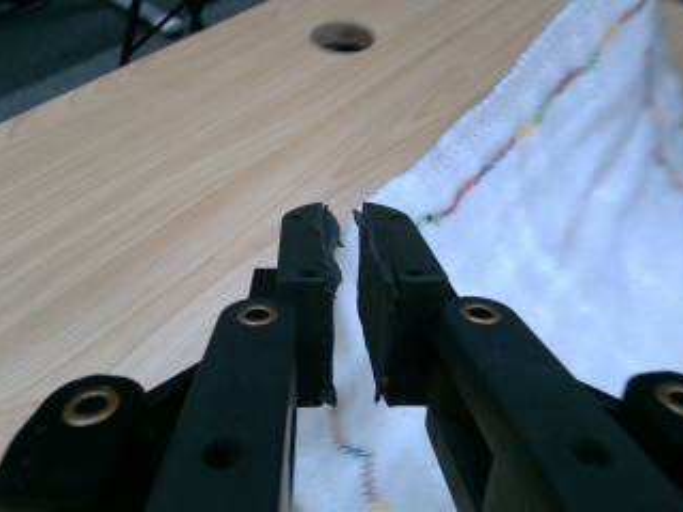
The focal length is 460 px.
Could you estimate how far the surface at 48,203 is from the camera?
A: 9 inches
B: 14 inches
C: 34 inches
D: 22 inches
A: 9 inches
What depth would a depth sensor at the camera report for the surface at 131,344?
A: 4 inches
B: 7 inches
B: 7 inches
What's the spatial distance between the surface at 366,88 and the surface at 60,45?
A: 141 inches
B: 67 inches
B: 67 inches
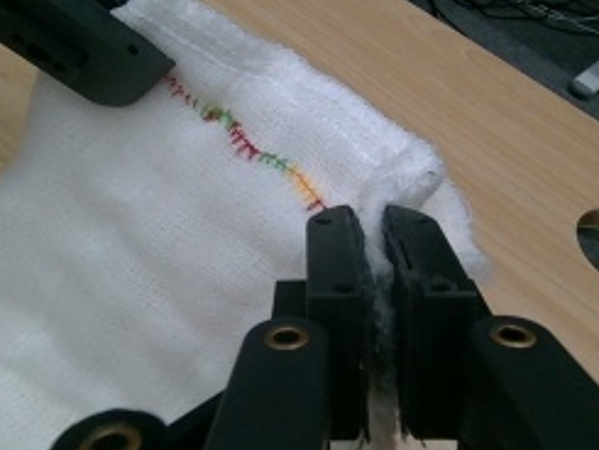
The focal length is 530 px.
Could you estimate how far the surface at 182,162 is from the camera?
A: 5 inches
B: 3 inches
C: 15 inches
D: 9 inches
A: 5 inches
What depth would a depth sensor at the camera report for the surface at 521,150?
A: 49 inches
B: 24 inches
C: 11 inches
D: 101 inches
C: 11 inches
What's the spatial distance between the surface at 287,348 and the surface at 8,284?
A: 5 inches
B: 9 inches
A: 5 inches
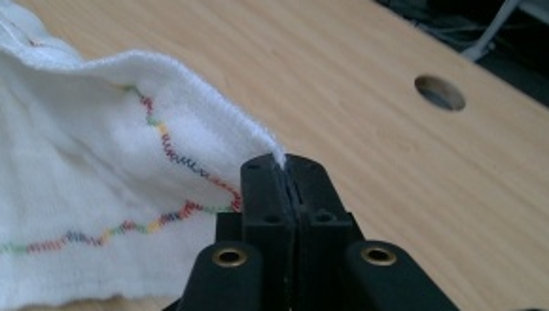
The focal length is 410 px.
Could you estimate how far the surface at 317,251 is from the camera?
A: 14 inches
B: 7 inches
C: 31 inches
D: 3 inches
D: 3 inches
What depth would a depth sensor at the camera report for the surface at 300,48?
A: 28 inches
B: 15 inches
B: 15 inches
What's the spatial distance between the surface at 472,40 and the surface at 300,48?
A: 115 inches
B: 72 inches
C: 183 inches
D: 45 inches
B: 72 inches
